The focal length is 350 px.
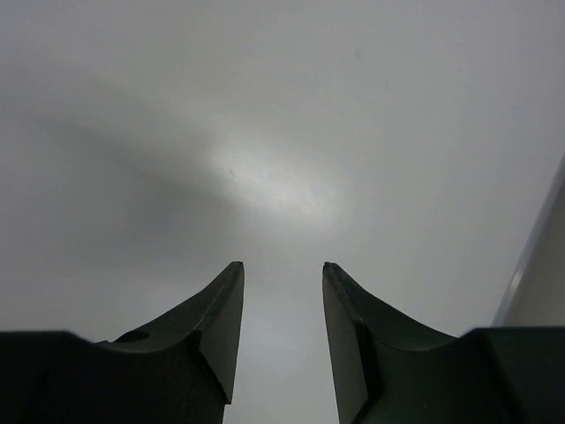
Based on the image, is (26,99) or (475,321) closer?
(26,99)

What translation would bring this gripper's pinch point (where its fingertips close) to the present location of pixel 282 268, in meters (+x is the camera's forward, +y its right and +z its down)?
(0.171, -0.004, 0.027)

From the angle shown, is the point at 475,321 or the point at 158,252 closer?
the point at 158,252

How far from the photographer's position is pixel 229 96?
28.2 cm

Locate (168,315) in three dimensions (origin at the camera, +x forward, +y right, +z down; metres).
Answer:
(0.087, -0.030, 0.025)

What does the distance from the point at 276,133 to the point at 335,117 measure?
0.056 meters

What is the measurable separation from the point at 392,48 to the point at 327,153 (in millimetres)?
112

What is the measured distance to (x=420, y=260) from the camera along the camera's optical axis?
1.176ft

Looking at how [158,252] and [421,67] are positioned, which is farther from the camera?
[421,67]

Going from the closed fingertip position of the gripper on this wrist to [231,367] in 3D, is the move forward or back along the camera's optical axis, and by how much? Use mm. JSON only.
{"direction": "back", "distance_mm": 36}

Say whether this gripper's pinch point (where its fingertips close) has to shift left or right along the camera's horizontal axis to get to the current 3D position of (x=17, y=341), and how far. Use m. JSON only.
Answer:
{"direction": "left", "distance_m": 0.023}

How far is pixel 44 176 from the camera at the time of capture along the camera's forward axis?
0.257 metres

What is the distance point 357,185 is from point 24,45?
279 millimetres

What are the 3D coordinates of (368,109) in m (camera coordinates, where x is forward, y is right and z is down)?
(0.316, 0.073, -0.098)

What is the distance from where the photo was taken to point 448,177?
0.350 metres

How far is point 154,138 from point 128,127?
0.065 feet

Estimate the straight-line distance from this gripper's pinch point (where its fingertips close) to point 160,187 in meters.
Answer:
0.172

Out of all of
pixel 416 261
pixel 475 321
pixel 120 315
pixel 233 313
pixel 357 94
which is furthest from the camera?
pixel 475 321

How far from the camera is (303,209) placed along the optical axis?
315 mm

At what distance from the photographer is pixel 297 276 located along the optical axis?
32.5 centimetres

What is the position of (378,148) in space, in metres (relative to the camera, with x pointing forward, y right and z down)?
(0.325, 0.084, -0.063)

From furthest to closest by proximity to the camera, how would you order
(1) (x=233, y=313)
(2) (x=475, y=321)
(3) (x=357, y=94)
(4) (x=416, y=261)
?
(2) (x=475, y=321) > (4) (x=416, y=261) > (3) (x=357, y=94) > (1) (x=233, y=313)

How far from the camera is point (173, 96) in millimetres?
271

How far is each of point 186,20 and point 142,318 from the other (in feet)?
0.799

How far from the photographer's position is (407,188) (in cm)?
34.0

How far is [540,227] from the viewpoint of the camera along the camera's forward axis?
1.300 feet

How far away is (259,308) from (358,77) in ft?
0.747
